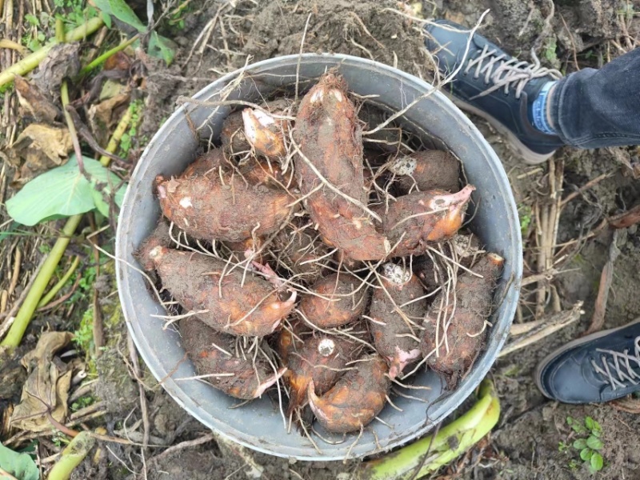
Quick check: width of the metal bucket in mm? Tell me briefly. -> 499 mm
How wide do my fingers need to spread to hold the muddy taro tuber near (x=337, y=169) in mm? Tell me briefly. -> Best guess: 74 mm.
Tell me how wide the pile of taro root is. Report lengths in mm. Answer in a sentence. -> I'd estimate 453 mm.
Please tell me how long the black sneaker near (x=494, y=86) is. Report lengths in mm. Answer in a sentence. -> It measures roughly 254 mm.
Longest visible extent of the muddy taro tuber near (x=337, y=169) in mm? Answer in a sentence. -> It's about 207 mm long.
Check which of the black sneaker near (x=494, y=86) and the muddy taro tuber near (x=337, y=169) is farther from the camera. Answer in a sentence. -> The black sneaker is deeper.
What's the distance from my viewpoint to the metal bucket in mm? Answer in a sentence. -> I'd say 890 mm.
